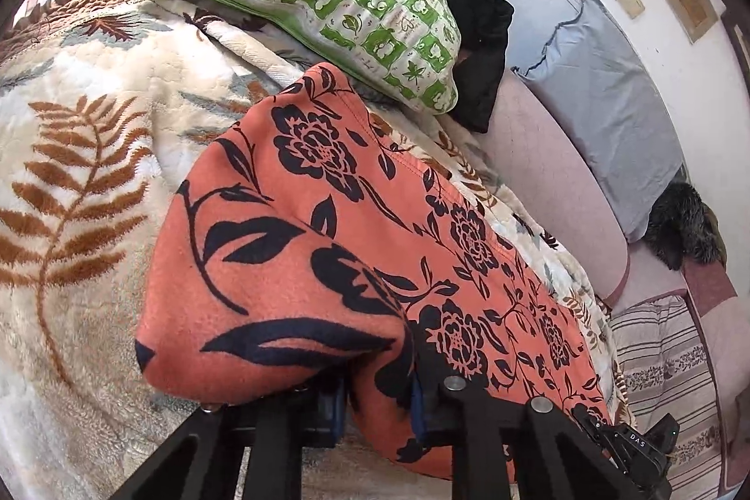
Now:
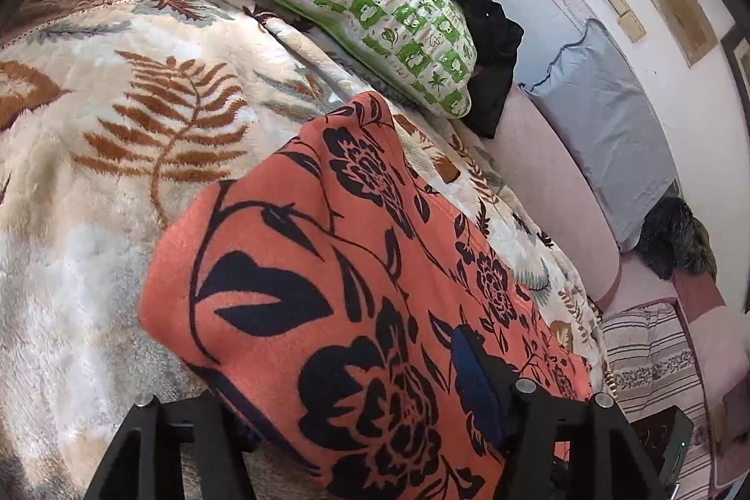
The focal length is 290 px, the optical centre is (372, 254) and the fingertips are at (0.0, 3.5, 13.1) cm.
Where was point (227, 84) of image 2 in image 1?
[132, 127]
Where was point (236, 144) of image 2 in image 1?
[135, 208]
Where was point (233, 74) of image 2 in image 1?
[142, 109]
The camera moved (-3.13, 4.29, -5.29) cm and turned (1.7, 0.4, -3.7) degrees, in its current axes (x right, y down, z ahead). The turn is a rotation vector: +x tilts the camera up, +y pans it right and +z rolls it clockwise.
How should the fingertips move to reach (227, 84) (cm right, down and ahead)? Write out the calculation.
Match in image 1: (132, 127)
Lens distortion: too large to triangulate
Depth by eye ≈ 17.2 cm
Right of the camera ≈ -11.0 cm
Down from the camera ≈ -12.9 cm
Offset = (right, down, depth) − fingertips = (-11.0, -12.9, 17.2) − (0.0, 3.5, 13.1) = (-11.0, -16.4, 4.1) cm
Between the fingers? no
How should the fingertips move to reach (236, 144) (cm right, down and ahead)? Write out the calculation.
Match in image 1: (135, 208)
Lens distortion: too large to triangulate
Depth by eye ≈ 15.8 cm
Right of the camera ≈ -8.6 cm
Down from the camera ≈ -6.9 cm
Offset = (right, down, depth) − fingertips = (-8.6, -6.9, 15.8) − (0.0, 3.5, 13.1) = (-8.6, -10.4, 2.7) cm
Between the fingers? no
